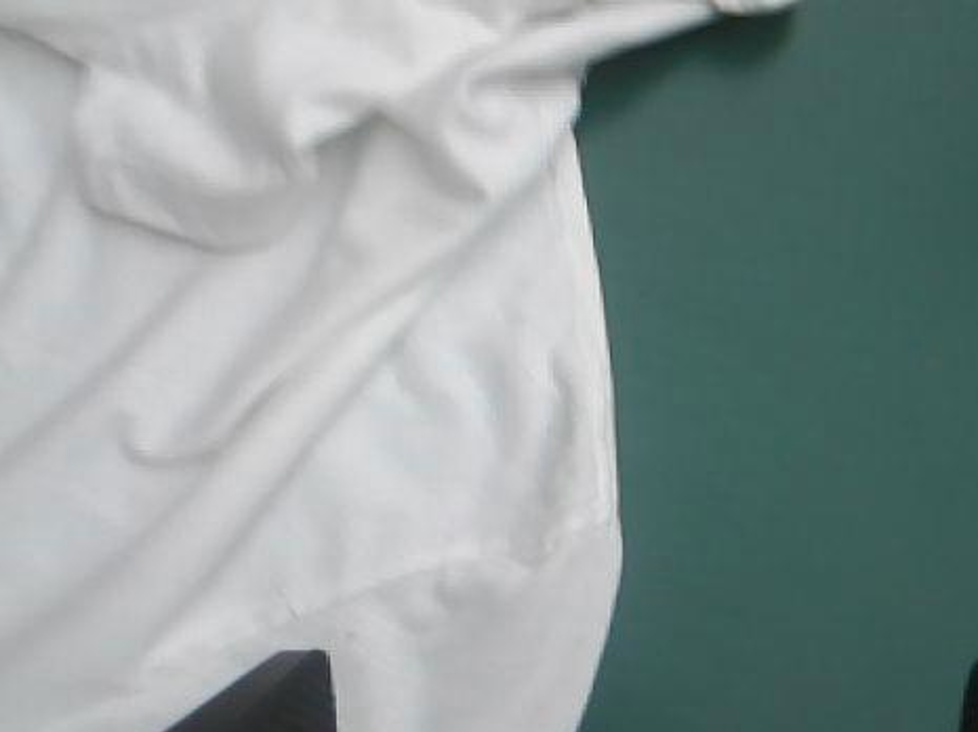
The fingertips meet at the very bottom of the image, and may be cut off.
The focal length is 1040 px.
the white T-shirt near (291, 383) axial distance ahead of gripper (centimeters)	23.6
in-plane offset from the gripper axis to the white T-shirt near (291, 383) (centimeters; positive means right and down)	[-12.0, 2.9]
